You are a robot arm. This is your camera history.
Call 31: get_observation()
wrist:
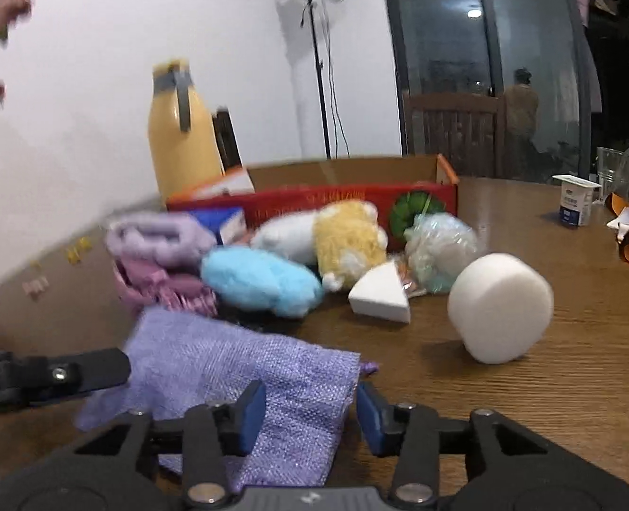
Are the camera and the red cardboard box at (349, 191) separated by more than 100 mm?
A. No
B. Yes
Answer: B.
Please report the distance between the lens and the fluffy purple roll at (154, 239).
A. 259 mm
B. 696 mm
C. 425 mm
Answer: A.
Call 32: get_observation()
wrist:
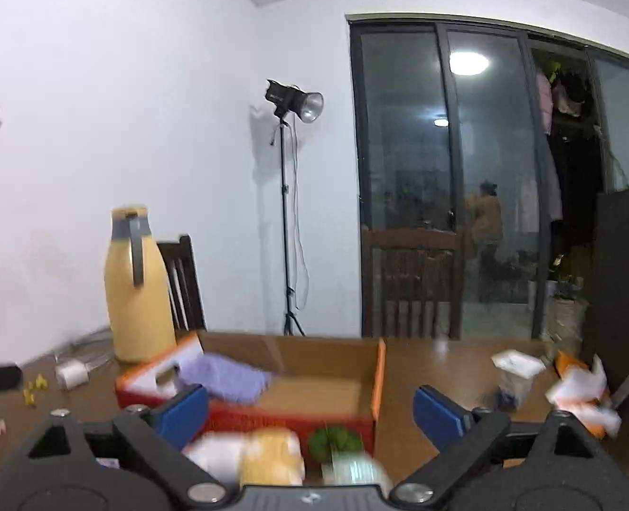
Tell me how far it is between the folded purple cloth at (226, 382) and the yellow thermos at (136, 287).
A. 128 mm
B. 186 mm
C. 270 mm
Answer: C.
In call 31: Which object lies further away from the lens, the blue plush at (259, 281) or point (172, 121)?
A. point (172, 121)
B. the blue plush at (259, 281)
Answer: A.
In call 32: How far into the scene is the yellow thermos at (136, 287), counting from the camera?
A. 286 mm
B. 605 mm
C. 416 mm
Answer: B.
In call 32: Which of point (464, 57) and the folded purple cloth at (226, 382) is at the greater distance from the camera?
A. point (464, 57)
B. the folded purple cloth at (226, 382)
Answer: A.
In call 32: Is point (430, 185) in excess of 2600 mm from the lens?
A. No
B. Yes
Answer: A.
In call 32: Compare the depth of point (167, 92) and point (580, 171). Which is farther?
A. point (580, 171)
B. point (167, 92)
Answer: A.
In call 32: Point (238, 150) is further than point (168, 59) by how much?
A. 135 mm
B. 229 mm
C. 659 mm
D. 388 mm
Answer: C.
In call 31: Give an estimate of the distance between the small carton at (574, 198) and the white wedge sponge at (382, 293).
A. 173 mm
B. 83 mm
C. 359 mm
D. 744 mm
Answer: C.
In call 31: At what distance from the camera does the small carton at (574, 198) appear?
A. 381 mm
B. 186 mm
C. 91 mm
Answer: A.
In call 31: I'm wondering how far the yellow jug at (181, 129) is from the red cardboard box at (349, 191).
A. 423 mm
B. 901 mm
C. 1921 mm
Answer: A.
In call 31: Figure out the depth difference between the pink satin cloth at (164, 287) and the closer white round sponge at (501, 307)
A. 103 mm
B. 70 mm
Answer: B.
